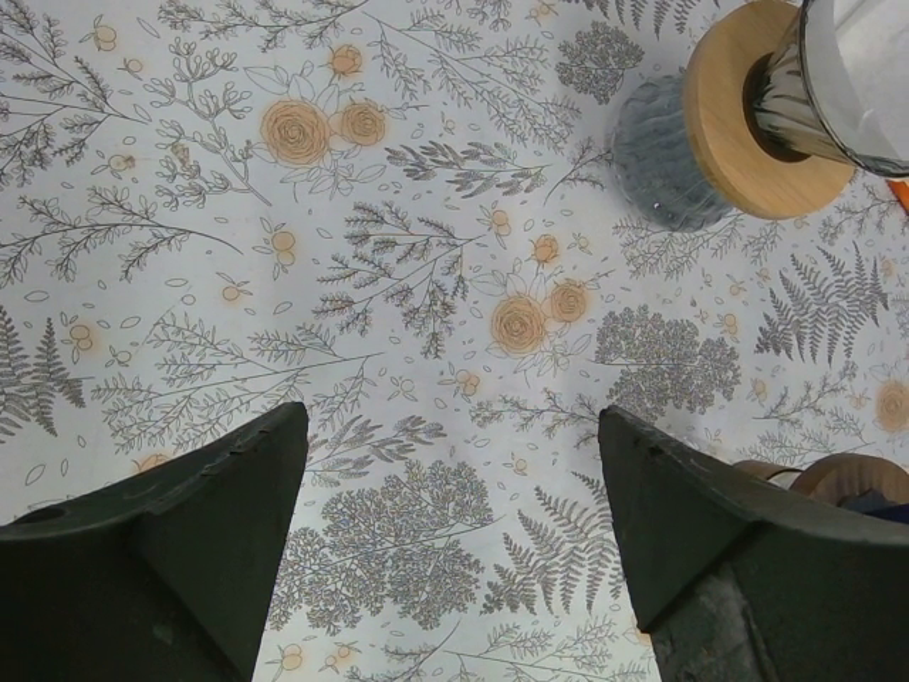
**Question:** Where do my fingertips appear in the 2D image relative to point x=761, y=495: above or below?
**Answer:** above

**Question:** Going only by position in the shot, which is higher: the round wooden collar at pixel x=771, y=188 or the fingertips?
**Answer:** the round wooden collar at pixel x=771, y=188

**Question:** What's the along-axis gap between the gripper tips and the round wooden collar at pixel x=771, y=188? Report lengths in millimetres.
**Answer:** 181 mm

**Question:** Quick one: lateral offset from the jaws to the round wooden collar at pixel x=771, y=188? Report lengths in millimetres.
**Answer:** 174 mm right

